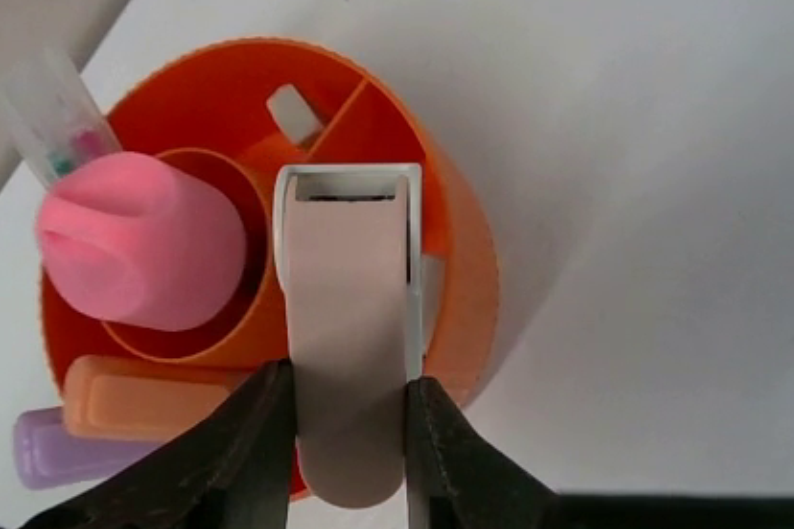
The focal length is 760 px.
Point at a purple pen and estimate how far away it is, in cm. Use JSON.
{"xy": [54, 445], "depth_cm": 21.6}
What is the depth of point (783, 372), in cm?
25.9
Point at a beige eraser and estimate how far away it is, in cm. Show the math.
Location: (348, 278)
Endpoints: (288, 338), (423, 335)
Span in the image = sqrt((423 - 288)^2 + (338 - 335)^2) = 135 px
Physical span ≈ 2.6 cm
Depth = focal length * physical span / span in the image = 760 * 2.6 / 135 = 14.6 cm
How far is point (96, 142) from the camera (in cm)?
24.1
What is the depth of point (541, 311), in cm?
29.2
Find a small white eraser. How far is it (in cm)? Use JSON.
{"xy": [286, 110], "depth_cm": 24.3}
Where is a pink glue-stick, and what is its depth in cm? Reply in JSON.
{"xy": [139, 240], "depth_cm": 17.0}
